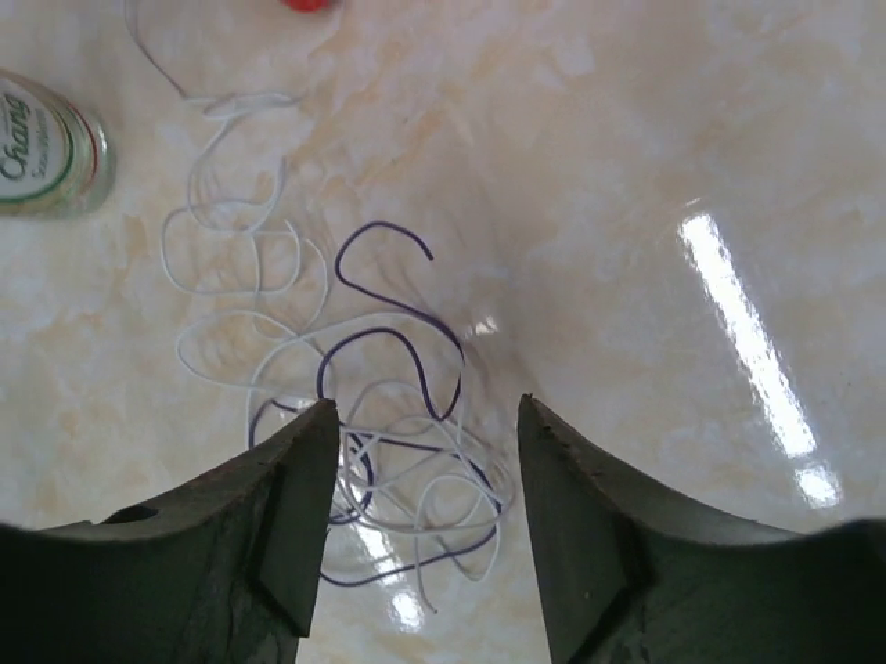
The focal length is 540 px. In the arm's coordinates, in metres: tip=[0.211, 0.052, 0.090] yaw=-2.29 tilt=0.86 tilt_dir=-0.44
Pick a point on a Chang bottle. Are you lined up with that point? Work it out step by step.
Chang bottle: pixel (57, 158)
Spot straight below the gripper: (490, 375)
Offset right in the image: about -0.182 m
Offset up in the image: about 0.091 m
Image right, in the arm's axes = (cos(yaw), sin(yaw)) = (cos(-2.29), sin(-2.29)) = (-0.659, -0.752)
Image up, in the arm's axes = (-sin(yaw), cos(yaw)) = (0.752, -0.659)
Move = offset right * image right + offset up * image up = -0.182 * (-0.659, -0.752) + 0.091 * (0.752, -0.659) = (0.188, 0.077) m
New position = tip + move = (0.211, 0.052) + (0.188, 0.077) = (0.399, 0.129) m
Distance to move = sqrt(0.188^2 + 0.077^2) = 0.203 m
Lined up (within 0.02 m)? 0.203 >= 0.02, so no
